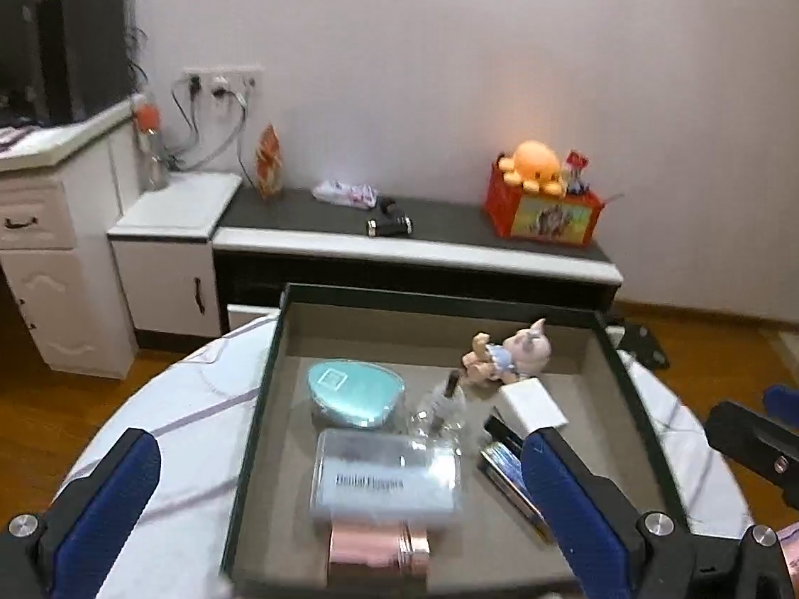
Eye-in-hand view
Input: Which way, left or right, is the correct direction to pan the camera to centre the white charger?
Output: right
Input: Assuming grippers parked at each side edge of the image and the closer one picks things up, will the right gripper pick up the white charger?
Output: yes
